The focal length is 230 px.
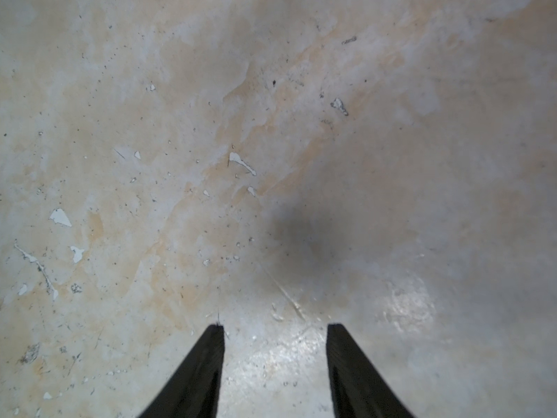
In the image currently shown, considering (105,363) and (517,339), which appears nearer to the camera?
(517,339)

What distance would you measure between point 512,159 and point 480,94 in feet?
0.108

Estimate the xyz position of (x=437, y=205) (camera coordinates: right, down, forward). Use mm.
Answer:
(80, -2, 124)

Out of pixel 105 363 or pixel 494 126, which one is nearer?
pixel 494 126

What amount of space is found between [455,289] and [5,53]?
345mm

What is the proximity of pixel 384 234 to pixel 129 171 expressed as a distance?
164 millimetres

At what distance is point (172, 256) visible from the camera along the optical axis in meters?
0.148

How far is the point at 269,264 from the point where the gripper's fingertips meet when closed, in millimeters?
46

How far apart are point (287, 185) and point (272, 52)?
74 millimetres

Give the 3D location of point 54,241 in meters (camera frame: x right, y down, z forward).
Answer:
(-0.166, 0.023, 0.163)

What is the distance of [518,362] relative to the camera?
119 mm

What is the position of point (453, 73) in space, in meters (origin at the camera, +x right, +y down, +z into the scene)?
(0.088, -0.064, 0.123)

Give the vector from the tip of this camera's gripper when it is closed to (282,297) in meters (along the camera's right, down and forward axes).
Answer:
(0.008, -0.002, 0.041)

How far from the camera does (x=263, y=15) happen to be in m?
0.138

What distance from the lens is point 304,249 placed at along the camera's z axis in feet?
0.442

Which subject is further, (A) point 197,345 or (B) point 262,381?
(B) point 262,381

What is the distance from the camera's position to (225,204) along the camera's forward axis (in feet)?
0.466

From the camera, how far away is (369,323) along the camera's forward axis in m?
0.129

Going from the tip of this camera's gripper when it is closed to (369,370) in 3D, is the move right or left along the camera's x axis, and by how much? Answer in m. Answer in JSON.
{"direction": "right", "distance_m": 0.032}

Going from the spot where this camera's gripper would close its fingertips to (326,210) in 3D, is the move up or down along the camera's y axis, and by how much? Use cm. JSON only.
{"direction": "up", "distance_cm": 4.8}

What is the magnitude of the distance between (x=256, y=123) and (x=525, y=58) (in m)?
0.134

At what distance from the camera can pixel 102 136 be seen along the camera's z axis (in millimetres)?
156

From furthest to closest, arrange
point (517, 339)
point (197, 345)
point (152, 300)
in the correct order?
point (152, 300) → point (517, 339) → point (197, 345)

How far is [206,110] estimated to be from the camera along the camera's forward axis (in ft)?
0.472

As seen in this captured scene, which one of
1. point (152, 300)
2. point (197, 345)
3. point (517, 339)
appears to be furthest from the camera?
point (152, 300)

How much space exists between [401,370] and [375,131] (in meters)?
0.117

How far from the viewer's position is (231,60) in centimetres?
14.1
